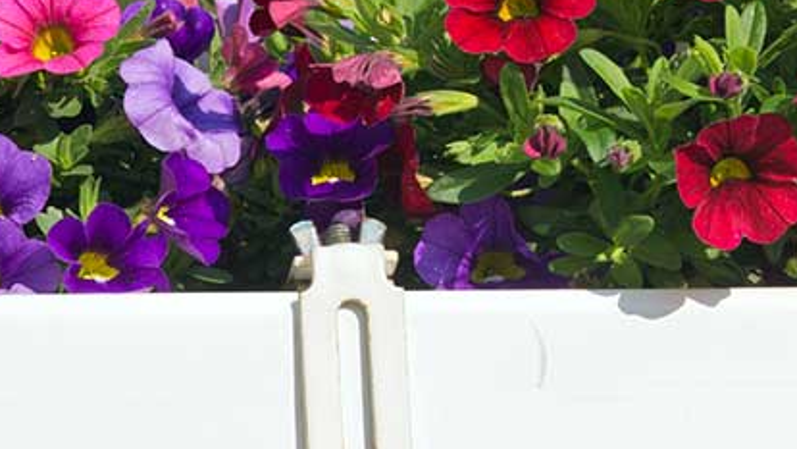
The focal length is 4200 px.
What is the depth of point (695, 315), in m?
0.934
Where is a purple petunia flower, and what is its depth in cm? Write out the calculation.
Location: (478, 251)
Opposite edges: (416, 243), (565, 282)
Apparent size = sqrt((565 - 416)^2 + (282 - 243)^2) = 154 px
Real size ≈ 3.6 cm
Distance from the camera = focal length * real size / apparent size = 4200 * 3.6 / 154 = 98.2 cm
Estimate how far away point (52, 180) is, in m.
1.028
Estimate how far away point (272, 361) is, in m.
0.926
